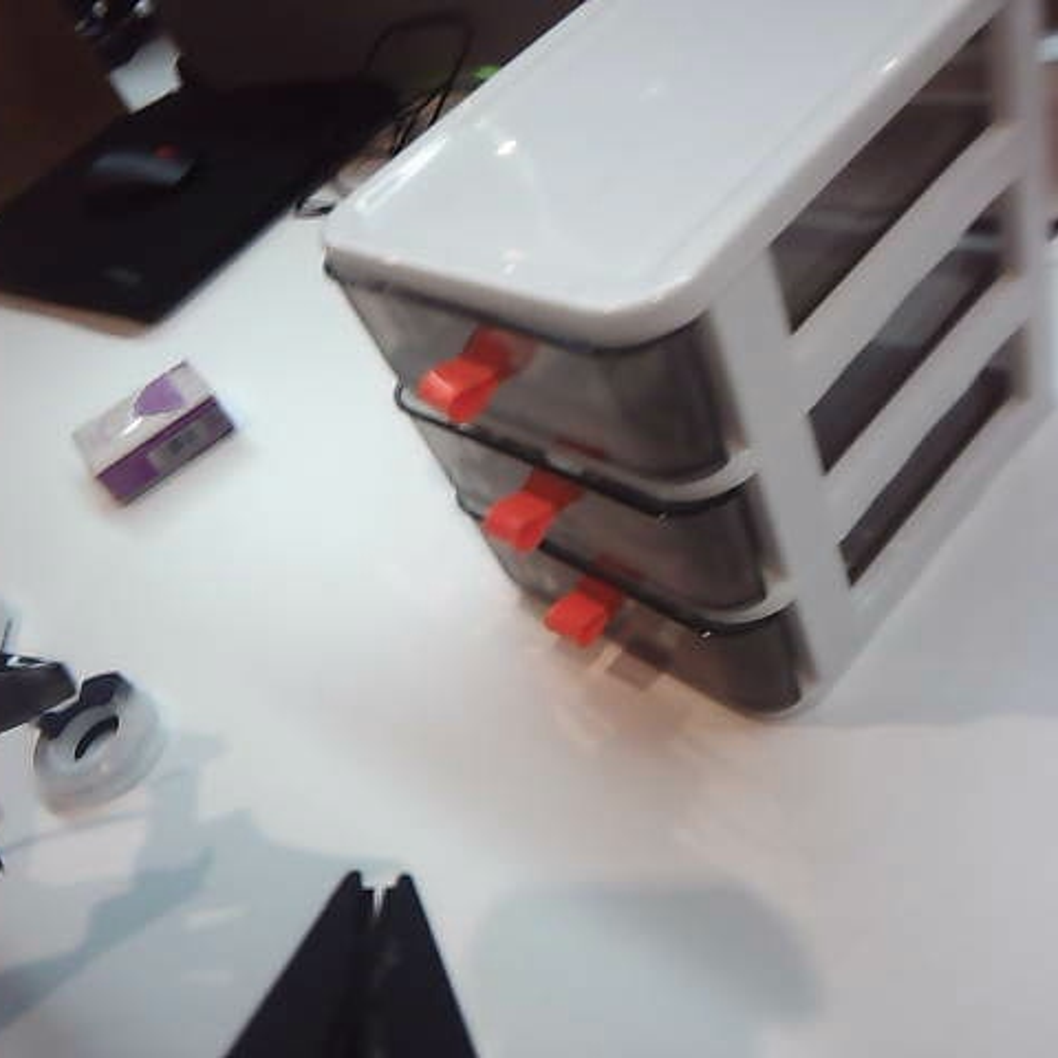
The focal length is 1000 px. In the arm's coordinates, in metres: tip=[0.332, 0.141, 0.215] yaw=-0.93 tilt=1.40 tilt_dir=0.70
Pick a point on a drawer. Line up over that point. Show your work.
Drawer: pixel (691, 549)
Going straight down, the gripper lands: below the image
Gap right in the image ≈ 0.029 m
Gap up in the image ≈ 0.146 m
Image right, in the arm's axes = (cos(yaw), sin(yaw)) = (cos(-0.93), sin(-0.93)) = (0.598, -0.802)
Image up, in the arm's axes = (-sin(yaw), cos(yaw)) = (0.802, 0.598)
Move = gap right * image right + gap up * image up = 0.029 * (0.598, -0.802) + 0.146 * (0.802, 0.598) = (0.134, 0.064) m
Target = tip + move = (0.332, 0.141) + (0.134, 0.064) = (0.466, 0.205) m
Length of the move = sqrt(0.134^2 + 0.064^2) = 0.148 m
Lined up already (within 0.02 m)? 0.148 >= 0.02, so no
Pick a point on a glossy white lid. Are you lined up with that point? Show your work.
Glossy white lid: pixel (591, 197)
Going straight down, the gripper lands: below the image
Gap right in the image ≈ 0.027 m
Gap up in the image ≈ 0.194 m
Image right, in the arm's axes = (cos(yaw), sin(yaw)) = (cos(-0.93), sin(-0.93)) = (0.598, -0.802)
Image up, in the arm's axes = (-sin(yaw), cos(yaw)) = (0.802, 0.598)
Move = gap right * image right + gap up * image up = 0.027 * (0.598, -0.802) + 0.194 * (0.802, 0.598) = (0.172, 0.094) m
Target = tip + move = (0.332, 0.141) + (0.172, 0.094) = (0.504, 0.235) m
Length of the move = sqrt(0.172^2 + 0.094^2) = 0.196 m
Lined up (within 0.02 m)? 0.196 >= 0.02, so no
